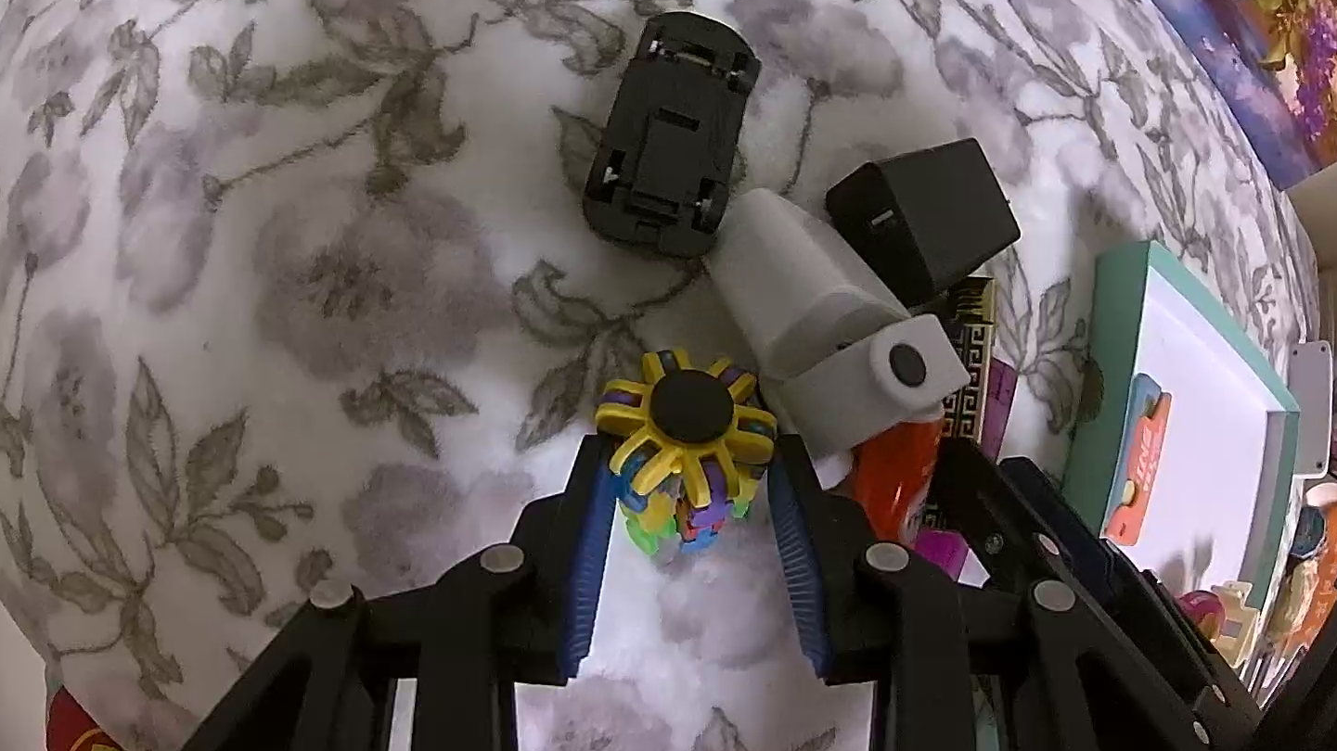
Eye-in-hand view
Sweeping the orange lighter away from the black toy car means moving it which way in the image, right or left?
right
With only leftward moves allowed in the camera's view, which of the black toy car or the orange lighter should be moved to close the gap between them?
the orange lighter
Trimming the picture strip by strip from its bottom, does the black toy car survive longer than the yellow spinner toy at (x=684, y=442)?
yes
